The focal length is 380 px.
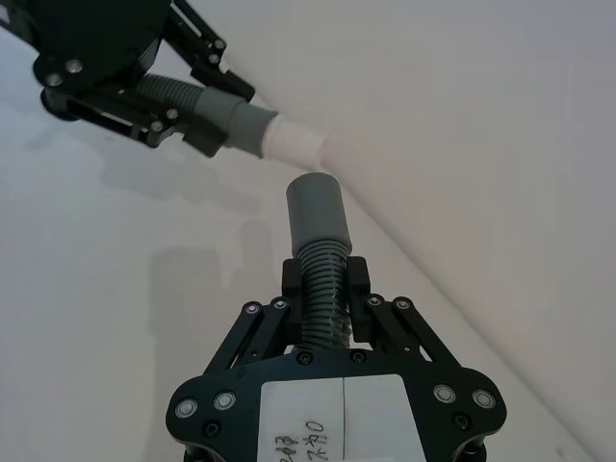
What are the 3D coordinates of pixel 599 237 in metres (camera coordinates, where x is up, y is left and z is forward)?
(-0.005, -0.233, 0.301)

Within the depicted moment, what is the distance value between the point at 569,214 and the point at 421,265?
0.458ft

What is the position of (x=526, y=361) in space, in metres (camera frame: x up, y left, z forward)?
(-0.129, -0.215, 0.371)

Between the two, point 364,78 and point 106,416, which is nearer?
point 106,416

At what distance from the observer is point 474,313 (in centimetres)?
37.6

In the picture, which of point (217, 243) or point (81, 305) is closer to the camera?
point (81, 305)

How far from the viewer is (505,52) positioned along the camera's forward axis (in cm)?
29.7

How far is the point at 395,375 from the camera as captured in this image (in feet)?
0.357

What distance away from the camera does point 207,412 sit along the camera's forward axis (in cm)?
10.0

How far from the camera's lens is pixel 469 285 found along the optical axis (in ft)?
1.295

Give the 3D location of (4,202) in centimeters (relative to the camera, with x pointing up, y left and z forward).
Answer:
(1.9, 20.2, 24.8)

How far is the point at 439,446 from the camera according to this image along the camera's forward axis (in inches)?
3.59

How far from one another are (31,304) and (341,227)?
19.0 cm

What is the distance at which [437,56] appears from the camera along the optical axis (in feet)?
1.095

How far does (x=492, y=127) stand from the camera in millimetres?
326

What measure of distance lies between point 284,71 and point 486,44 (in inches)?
9.05

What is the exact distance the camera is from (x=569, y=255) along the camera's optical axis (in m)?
0.321

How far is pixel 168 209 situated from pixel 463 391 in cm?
25.0

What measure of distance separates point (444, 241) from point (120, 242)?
306 mm

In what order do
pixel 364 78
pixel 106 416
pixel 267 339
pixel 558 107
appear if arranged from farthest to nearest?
pixel 364 78, pixel 558 107, pixel 106 416, pixel 267 339

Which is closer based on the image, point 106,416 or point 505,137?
point 106,416

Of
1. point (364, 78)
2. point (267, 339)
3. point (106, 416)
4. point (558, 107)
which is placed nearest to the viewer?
point (267, 339)

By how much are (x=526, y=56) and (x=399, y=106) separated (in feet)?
0.386
